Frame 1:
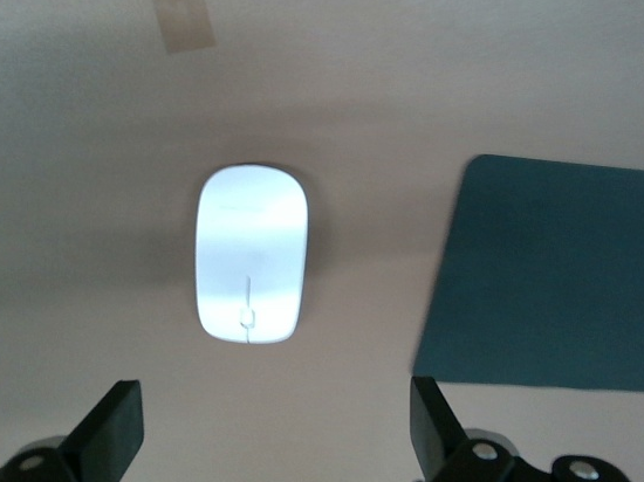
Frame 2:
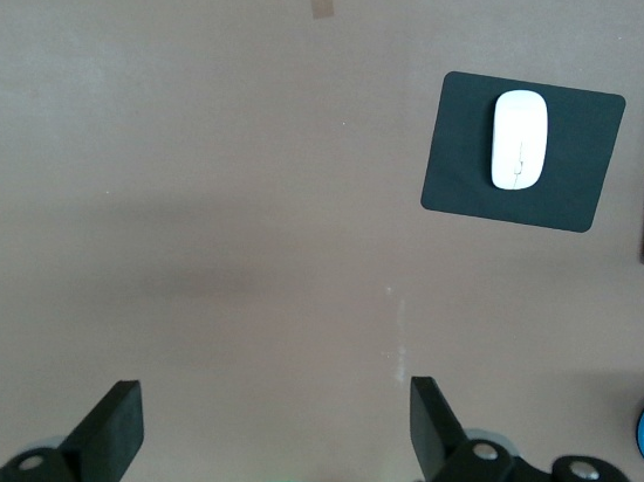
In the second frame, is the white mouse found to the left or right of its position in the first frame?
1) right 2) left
1
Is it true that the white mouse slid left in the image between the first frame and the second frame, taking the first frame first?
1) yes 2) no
2
